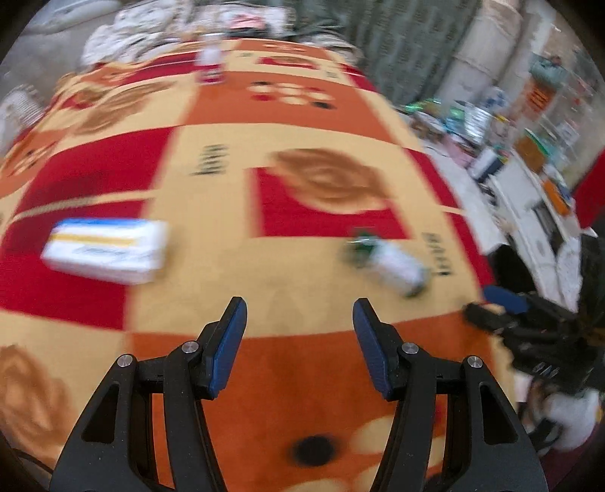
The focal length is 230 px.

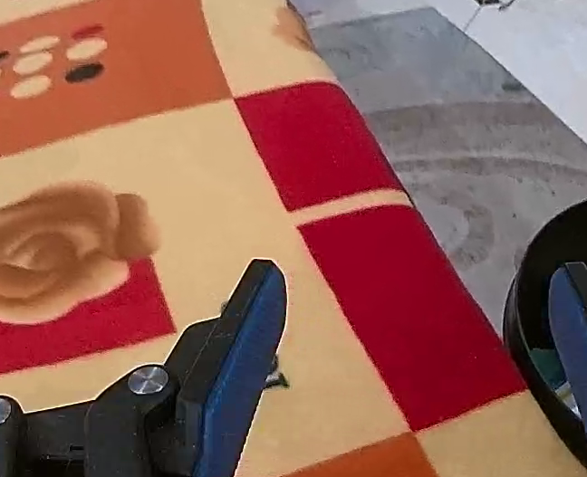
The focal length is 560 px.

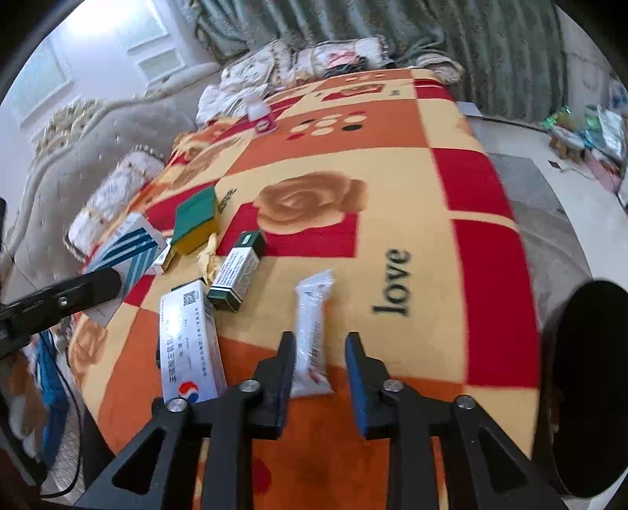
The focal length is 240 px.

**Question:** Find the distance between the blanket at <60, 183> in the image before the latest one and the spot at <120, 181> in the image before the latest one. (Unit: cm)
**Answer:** The 3D distance between the blanket at <60, 183> in the image before the latest one and the spot at <120, 181> in the image before the latest one comes to 4.6 cm.

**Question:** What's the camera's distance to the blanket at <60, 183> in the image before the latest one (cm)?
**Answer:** The blanket at <60, 183> in the image before the latest one lies at roughly 35.1 cm from the camera.

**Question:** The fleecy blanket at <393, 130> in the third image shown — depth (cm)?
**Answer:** From where the picture was taken, the fleecy blanket at <393, 130> in the third image shown is about 29.7 cm away.

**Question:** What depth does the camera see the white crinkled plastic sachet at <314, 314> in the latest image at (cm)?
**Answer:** The white crinkled plastic sachet at <314, 314> in the latest image is at a depth of 14.9 cm.

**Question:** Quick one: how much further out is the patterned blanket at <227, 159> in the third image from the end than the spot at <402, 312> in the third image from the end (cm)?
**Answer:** The patterned blanket at <227, 159> in the third image from the end is farther from the camera than the spot at <402, 312> in the third image from the end by 5.1 cm.

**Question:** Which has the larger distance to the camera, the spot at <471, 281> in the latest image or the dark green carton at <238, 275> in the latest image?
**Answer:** Between the spot at <471, 281> in the latest image and the dark green carton at <238, 275> in the latest image, the one lying at greater depth is the dark green carton at <238, 275> in the latest image.

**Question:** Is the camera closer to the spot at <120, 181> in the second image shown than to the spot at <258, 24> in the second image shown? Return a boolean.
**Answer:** true

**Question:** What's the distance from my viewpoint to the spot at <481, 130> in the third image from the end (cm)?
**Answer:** Judging by eye, the spot at <481, 130> in the third image from the end is 131.9 cm from the camera.

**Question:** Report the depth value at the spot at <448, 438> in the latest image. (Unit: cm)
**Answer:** Relative to the camera, the spot at <448, 438> in the latest image sits at a depth of 5.8 cm.

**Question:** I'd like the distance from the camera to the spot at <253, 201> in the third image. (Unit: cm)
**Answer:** The estimated depth of the spot at <253, 201> in the third image from the camera is 28.8 cm.

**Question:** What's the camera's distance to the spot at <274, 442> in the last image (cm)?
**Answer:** The range from the camera to the spot at <274, 442> in the last image is 12.5 cm.

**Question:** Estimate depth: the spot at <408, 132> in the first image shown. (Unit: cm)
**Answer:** The spot at <408, 132> in the first image shown is at a depth of 37.3 cm.

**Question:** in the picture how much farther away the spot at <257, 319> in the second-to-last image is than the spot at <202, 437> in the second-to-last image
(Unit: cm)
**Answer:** Measured from the camera, the spot at <257, 319> in the second-to-last image sits behind the spot at <202, 437> in the second-to-last image by 2.9 cm.

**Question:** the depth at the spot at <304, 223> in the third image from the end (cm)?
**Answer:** The range from the camera to the spot at <304, 223> in the third image from the end is 20.6 cm.

